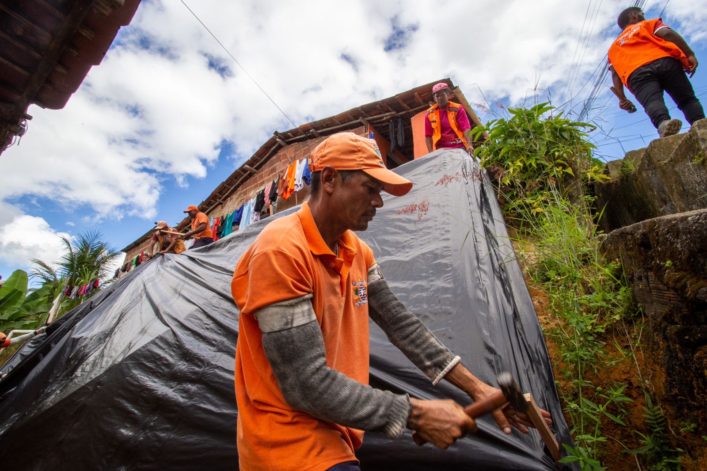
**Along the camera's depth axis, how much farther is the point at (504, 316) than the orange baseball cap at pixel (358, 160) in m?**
0.459 meters

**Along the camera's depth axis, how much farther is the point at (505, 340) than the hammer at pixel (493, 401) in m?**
0.500 meters

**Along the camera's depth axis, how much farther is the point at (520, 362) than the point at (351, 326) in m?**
0.328 meters

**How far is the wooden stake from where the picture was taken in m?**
1.022 meters

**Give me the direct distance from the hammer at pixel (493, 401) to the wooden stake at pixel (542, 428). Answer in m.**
0.216 meters

